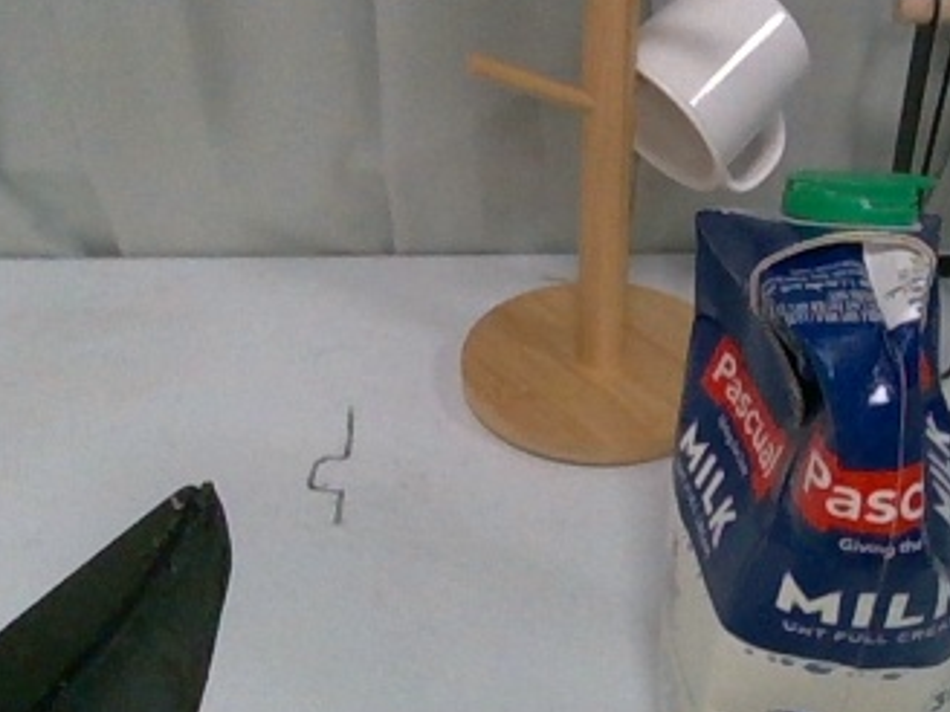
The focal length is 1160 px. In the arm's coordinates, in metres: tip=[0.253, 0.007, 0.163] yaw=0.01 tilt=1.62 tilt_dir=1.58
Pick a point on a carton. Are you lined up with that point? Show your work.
Carton: at (821, 545)
Spot straight below the gripper: below the image
Gap right in the image ≈ 0.046 m
Gap up in the image ≈ 0.103 m
Image right, in the arm's axes = (cos(yaw), sin(yaw)) = (cos(0.01), sin(0.01)) = (1.000, 0.010)
Image up, in the arm's axes = (-sin(yaw), cos(yaw)) = (-0.010, 1.000)
Move = gap right × image right + gap up × image up = 0.046 × (1.000, 0.010) + 0.103 × (-0.010, 1.000) = (0.045, 0.103) m
Goal = tip + move = (0.253, 0.007) + (0.045, 0.103) = (0.298, 0.110) m
Distance to move = √(0.045² + 0.103²) = 0.112 m
Lined up (within 0.02 m)? 0.112 ≥ 0.02, so no
